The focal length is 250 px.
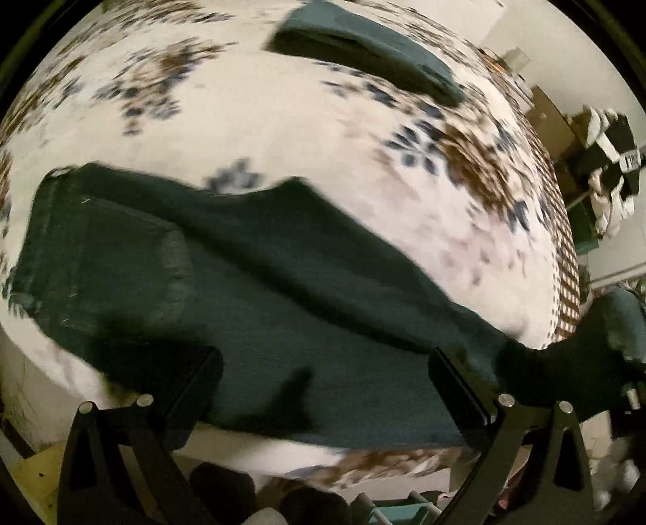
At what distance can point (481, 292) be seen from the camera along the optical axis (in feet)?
0.701

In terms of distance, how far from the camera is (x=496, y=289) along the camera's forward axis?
0.220m

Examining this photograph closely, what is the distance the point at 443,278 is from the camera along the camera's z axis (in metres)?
0.205

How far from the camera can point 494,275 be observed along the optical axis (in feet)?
0.730

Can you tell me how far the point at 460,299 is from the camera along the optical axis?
20.7 cm

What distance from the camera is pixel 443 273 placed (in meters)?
0.206

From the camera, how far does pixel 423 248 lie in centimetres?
20.4

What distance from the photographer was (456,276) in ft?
0.686
